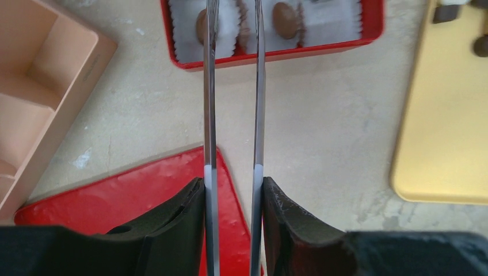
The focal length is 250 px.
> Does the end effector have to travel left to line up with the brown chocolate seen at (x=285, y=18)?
No
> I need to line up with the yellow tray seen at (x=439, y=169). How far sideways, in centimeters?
Right: 26.9 cm
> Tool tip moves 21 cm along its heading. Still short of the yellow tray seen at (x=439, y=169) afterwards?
No
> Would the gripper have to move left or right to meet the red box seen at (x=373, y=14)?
Right
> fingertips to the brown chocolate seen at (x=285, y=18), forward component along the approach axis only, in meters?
0.181 m
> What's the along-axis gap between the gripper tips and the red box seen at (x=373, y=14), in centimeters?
16.7 cm
